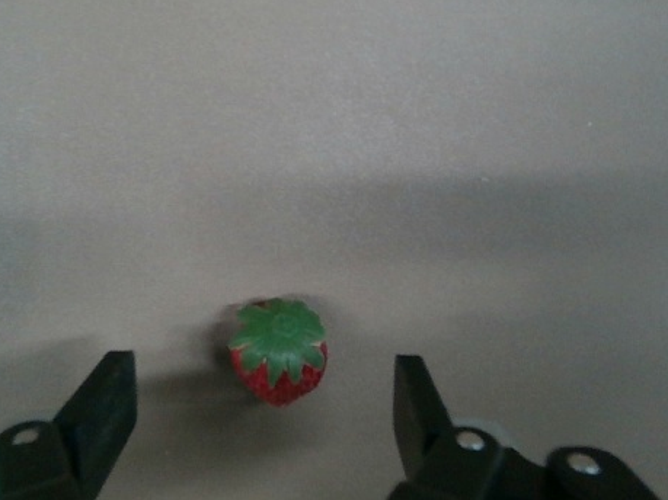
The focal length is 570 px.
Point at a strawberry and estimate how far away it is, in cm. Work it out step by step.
Position in the image: (277, 348)
Endpoints: (267, 301), (292, 402)
Size in pixels = √((292 − 267)² + (402 − 301)²) = 104 px
Physical size ≈ 3.2 cm
Distance from the camera = focal length × physical size ÷ size in pixels = 570 × 3.2 ÷ 104 = 17.5 cm
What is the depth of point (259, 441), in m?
0.189
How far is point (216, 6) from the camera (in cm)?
18.7
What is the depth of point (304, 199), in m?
0.193
